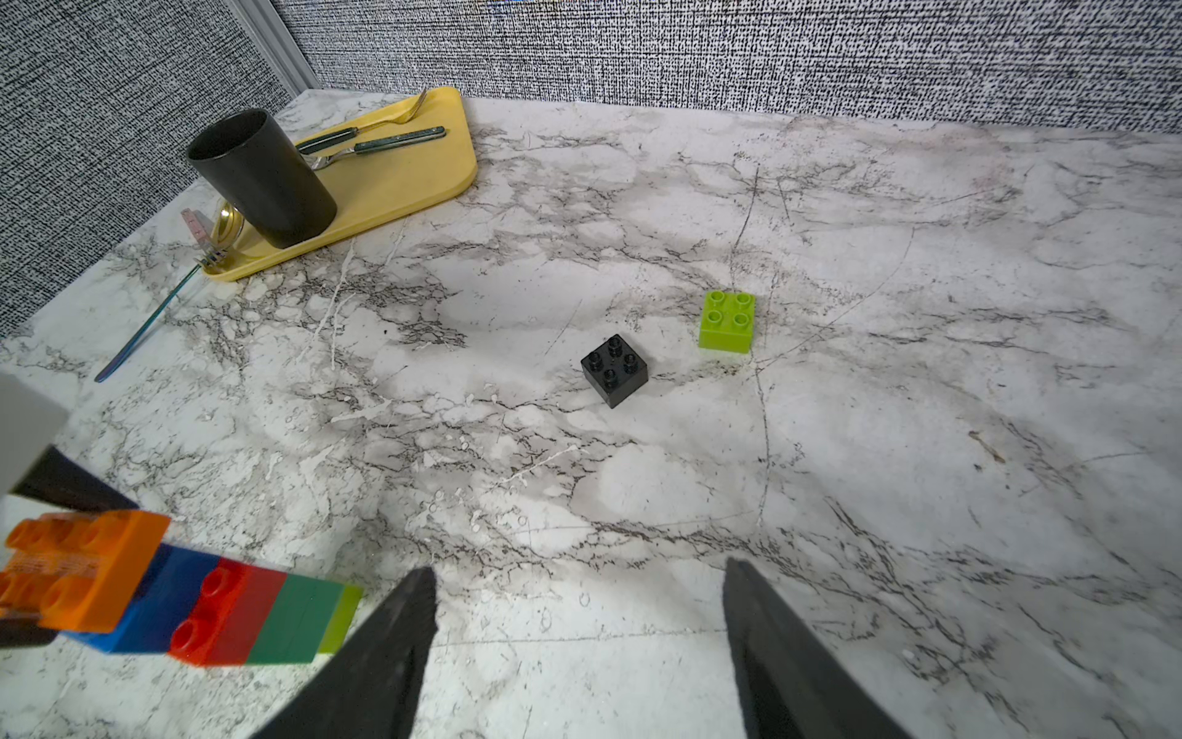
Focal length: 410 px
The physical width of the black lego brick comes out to 35 millimetres.
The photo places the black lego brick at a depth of 272 millimetres.
